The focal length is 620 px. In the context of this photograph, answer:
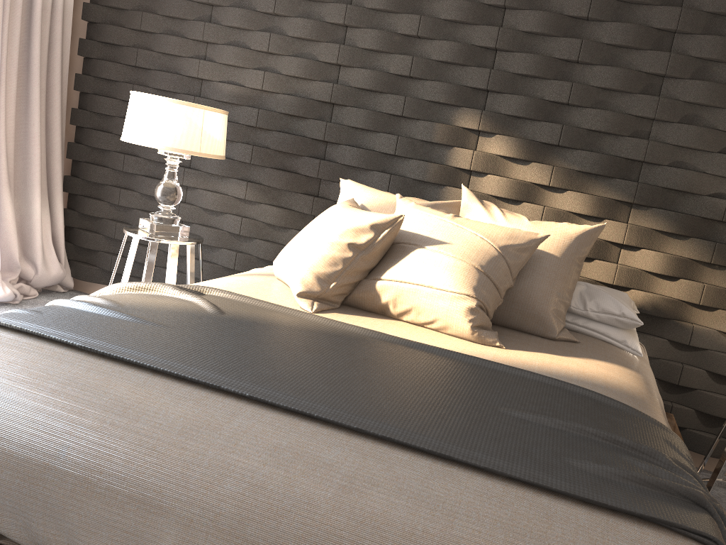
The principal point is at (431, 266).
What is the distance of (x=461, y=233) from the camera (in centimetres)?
225

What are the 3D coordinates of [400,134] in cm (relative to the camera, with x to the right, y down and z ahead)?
(-16, -68, 322)

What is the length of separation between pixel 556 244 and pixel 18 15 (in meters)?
3.01

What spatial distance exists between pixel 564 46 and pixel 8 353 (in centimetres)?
254

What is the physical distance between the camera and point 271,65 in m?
3.36

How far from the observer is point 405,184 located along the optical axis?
127 inches

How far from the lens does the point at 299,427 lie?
1291mm

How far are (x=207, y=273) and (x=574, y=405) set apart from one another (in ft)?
8.29

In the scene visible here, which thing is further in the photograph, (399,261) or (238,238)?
(238,238)

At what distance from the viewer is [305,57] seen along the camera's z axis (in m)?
3.30

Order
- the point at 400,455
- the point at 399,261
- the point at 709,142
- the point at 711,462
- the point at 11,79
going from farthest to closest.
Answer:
the point at 11,79 → the point at 711,462 → the point at 709,142 → the point at 399,261 → the point at 400,455

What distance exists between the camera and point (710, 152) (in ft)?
9.38

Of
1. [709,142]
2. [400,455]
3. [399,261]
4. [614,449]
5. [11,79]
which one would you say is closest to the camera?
[400,455]

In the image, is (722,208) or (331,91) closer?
(722,208)

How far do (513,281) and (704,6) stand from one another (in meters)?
1.61

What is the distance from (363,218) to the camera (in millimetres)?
2191

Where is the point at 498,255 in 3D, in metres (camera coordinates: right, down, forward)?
(0.24, -0.04, 2.22)

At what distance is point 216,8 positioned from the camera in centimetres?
340

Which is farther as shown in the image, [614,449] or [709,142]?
[709,142]

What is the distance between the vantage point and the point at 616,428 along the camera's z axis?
61.8 inches

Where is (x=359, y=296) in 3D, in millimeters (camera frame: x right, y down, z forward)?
(-258, 107, 2220)

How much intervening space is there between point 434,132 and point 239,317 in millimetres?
1659

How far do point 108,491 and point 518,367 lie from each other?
1.17 m
